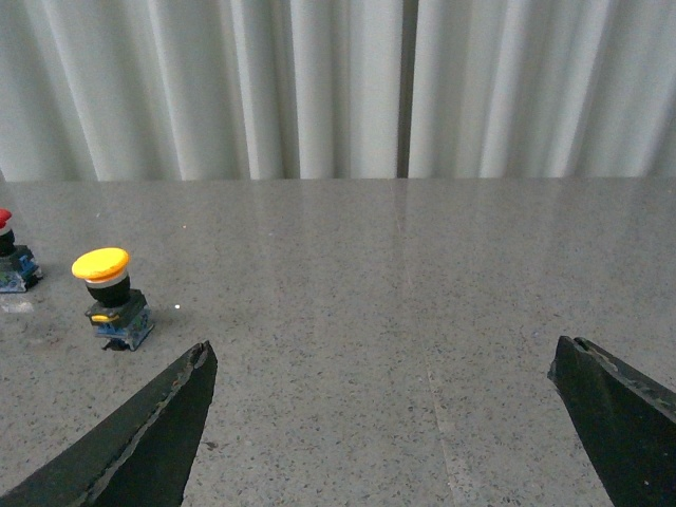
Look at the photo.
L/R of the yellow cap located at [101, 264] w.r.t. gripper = left
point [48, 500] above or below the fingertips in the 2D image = below
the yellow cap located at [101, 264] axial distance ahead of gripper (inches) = 7.4
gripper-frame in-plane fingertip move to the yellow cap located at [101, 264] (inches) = left: 7.2; down: 3.5
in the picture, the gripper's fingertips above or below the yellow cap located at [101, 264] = below
